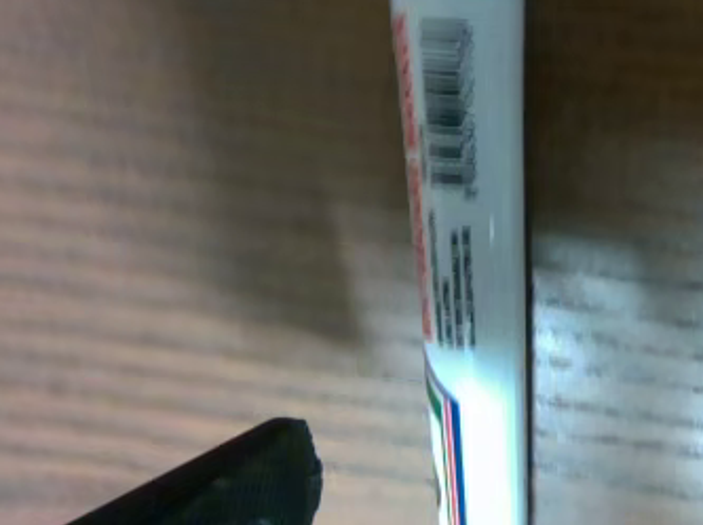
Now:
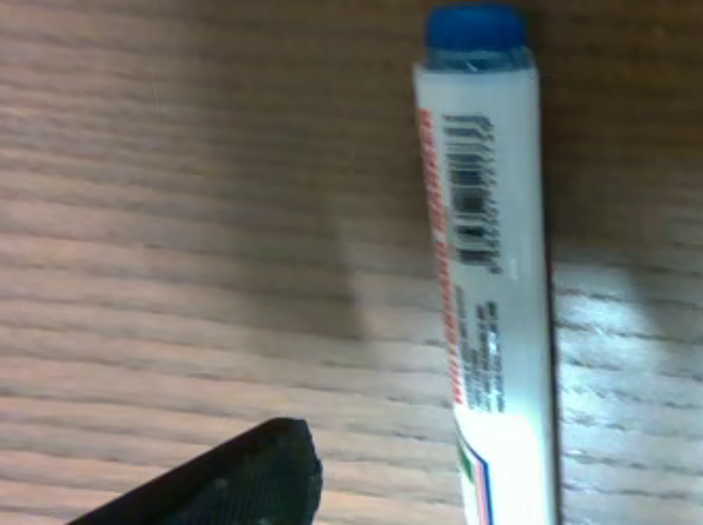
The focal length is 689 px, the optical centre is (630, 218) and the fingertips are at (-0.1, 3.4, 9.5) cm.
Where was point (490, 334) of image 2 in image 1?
[463, 263]
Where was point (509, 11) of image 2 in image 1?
out of view
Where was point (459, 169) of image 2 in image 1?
[435, 79]
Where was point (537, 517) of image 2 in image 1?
[506, 462]
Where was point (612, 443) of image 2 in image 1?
[588, 388]
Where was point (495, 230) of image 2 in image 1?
[472, 147]
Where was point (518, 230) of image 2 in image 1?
[498, 163]
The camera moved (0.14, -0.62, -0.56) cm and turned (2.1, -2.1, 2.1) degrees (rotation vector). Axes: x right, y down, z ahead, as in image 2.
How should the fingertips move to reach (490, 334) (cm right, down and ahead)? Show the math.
Match in image 1: (463, 263)
Lens distortion: small
Corrected for the turn = (463, 263) rotated by (-2.1, 2.1, -2.1) degrees = (491, 294)
Disparity in y = 294 - 334 = -40 px
Pixels from centre = 294 - 218 = 76 px
Depth = (focal length * move down - pixels from centre * move ahead) / disparity = (689 * (-0.62) - 76 * (-0.56)) / (-40) = (-427.18 - (-42.56)) / (-40) = -384.62 / (-40) = 9.6 cm
Right of the camera = (x - centre x) * depth / focal length = (490 - 630) * 9.6 / 689 = -2.0 cm
Down from the camera = (y - centre y) * depth / focal length = (334 - 218) * 9.6 / 689 = 1.6 cm
From the fingertips = (right, down, depth) - fingertips = (-2.0, 1.6, 9.6) - (-0.1, 3.4, 9.5) = (-1.9, -1.8, 0.1) cm
Is that point where the fingertips would close? maybe
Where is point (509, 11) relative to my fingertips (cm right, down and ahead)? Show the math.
Match in image 1: out of view, so can't triangulate
Estimated depth ≈ 8.8 cm
Right of the camera = (x - centre x) * depth / focal length = (509 - 630) * 8.8 / 689 = -1.5 cm
Down from the camera = (y - centre y) * depth / focal length = (11 - 218) * 8.8 / 689 = -2.6 cm
From the fingertips = (right, down, depth) - fingertips = (-1.5, -2.6, 8.8) - (-0.1, 3.4, 9.5) = (-1.4, -6.0, -0.7) cm
Is that point where the fingertips would close? no
